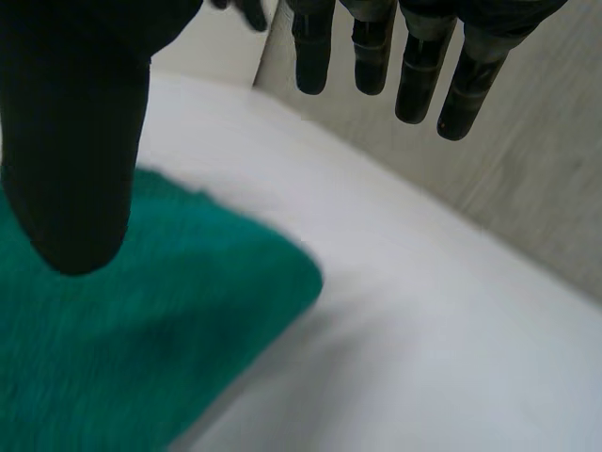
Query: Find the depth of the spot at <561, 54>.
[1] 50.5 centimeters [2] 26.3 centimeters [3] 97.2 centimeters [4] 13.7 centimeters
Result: [1] 50.5 centimeters
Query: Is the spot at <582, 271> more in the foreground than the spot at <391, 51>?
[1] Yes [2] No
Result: [1] Yes
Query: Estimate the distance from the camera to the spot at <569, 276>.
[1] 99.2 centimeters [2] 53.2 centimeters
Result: [2] 53.2 centimeters
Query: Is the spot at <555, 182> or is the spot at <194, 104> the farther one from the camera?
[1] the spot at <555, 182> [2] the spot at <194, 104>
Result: [2] the spot at <194, 104>
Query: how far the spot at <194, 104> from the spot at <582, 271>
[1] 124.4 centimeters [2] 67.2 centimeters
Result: [2] 67.2 centimeters
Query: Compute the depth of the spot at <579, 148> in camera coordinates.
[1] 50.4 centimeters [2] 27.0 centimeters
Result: [1] 50.4 centimeters
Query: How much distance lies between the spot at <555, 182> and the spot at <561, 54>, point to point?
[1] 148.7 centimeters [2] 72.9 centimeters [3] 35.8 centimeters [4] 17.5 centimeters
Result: [4] 17.5 centimeters
